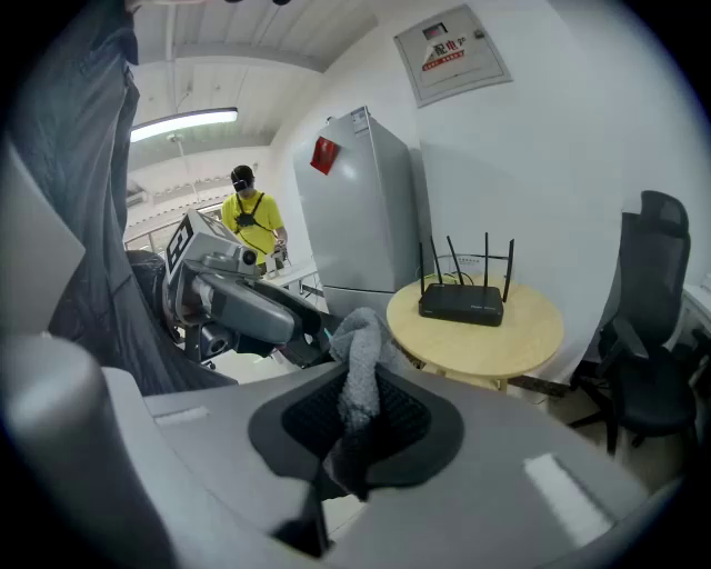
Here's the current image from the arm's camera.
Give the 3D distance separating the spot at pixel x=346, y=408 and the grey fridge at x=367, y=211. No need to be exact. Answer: Around 0.72 meters.
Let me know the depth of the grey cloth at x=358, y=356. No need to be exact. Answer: Around 0.10 meters.
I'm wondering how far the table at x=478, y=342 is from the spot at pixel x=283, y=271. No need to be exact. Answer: Around 1.26 meters.
